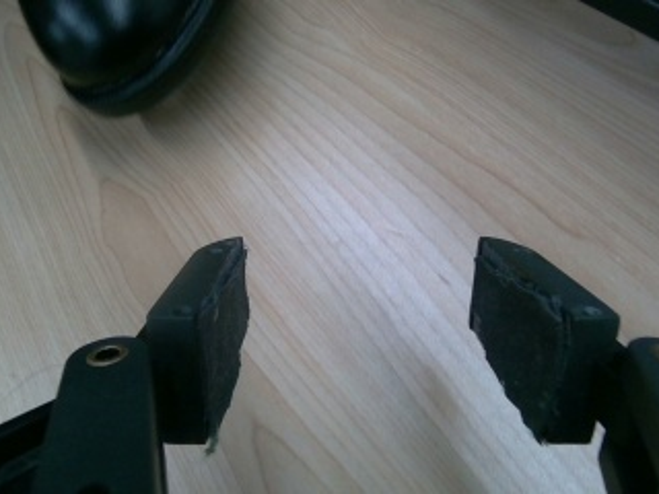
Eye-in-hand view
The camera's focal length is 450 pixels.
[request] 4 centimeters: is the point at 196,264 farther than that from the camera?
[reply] yes
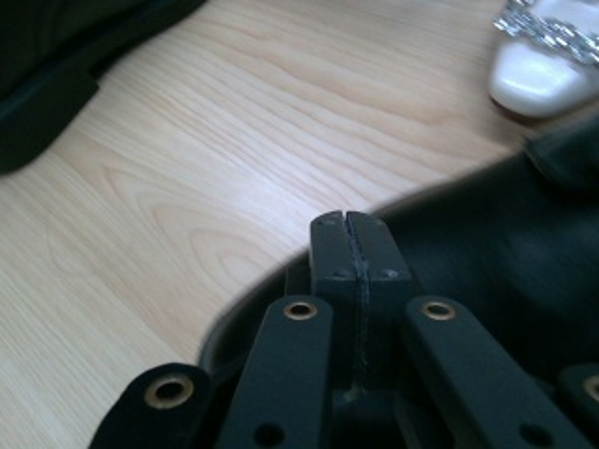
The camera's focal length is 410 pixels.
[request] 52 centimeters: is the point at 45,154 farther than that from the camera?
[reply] no
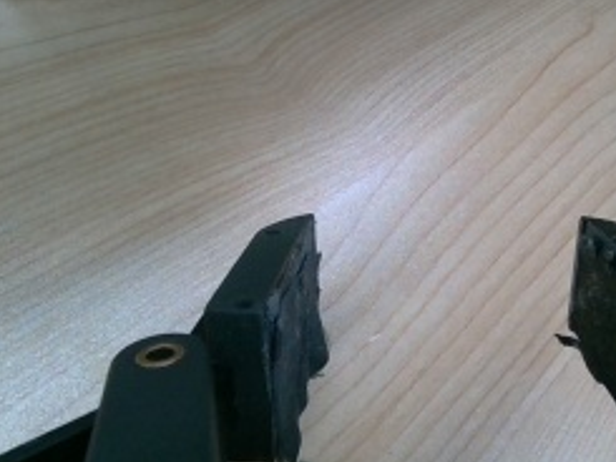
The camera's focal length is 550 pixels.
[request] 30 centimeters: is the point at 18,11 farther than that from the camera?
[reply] no
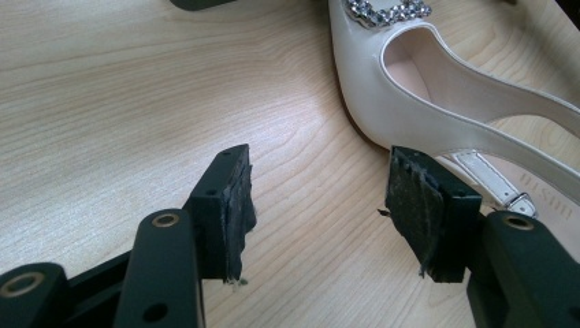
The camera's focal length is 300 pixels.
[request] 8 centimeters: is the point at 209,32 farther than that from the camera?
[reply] yes
